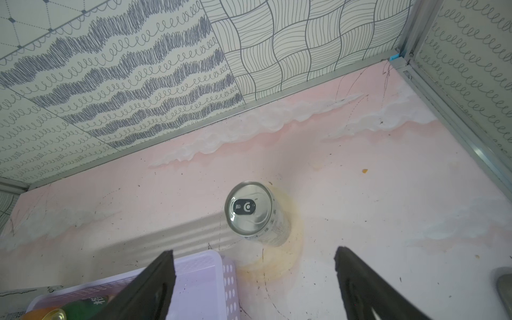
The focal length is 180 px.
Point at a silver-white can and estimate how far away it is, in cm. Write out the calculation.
Pixel: (255, 216)
Edges: (232, 230), (278, 203)
Apparent size = sqrt((278 - 232)^2 + (230 - 203)^2) = 53 px
Real size: about 5.3 cm
Distance from the camera = focal length * real size / apparent size = 180 * 5.3 / 53 = 18.0 cm
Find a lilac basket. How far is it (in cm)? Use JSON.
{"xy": [205, 283], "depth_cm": 30.1}
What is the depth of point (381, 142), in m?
0.32
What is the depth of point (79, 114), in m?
0.42
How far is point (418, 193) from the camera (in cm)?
27.4
